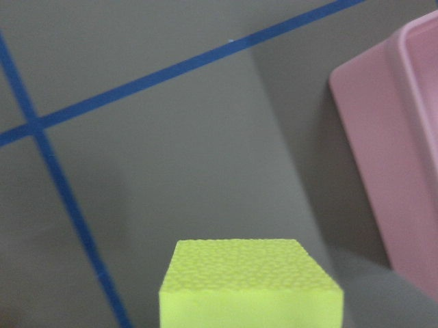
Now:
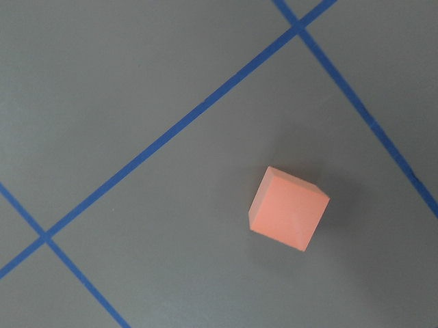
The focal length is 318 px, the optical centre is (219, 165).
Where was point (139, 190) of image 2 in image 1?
out of view
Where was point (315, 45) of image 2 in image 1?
[52, 156]
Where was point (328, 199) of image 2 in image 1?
out of view
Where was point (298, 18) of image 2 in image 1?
[37, 116]
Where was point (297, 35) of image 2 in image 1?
[30, 137]
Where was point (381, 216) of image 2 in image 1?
out of view
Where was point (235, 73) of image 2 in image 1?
out of view
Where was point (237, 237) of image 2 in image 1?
out of view
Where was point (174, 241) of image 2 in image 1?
out of view
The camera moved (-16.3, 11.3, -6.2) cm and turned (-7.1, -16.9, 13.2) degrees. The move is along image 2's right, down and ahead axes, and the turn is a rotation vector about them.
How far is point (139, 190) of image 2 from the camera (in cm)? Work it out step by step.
In image 1: out of view, so can't triangulate
Depth by eye ≈ 39.1 cm
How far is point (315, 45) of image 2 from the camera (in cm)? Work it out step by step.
In image 1: (52, 156)
Lens distortion: small
Without the rotation = (52, 156) rotated by (7.1, 16.9, -13.2) degrees = (155, 144)
Disparity in x = 155 − 315 = -160 px
Pixels from centre = 155 − 219 = -64 px
Depth = (focal length × move right − pixels from centre × move ahead) / disparity = (318 × (-16.3) − (-64) × (-6.2)) / (-160) = (-5183.4 − 396.8) / (-160) = -5580.2 / (-160) = 34.9 cm
